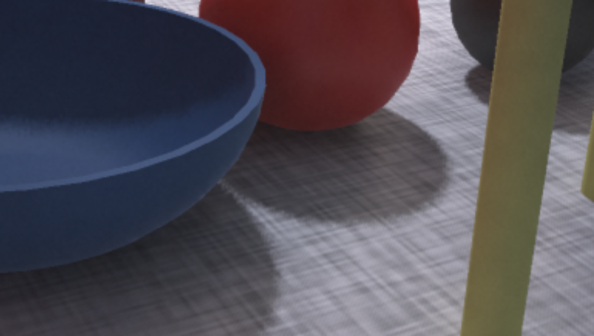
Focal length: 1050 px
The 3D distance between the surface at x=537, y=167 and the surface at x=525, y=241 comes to 2.0 centimetres.
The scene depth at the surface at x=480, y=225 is 25.4 centimetres.
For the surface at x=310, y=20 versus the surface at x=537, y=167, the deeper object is the surface at x=310, y=20.
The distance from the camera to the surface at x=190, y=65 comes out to 36.2 centimetres.
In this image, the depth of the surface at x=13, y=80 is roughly 37.6 centimetres.
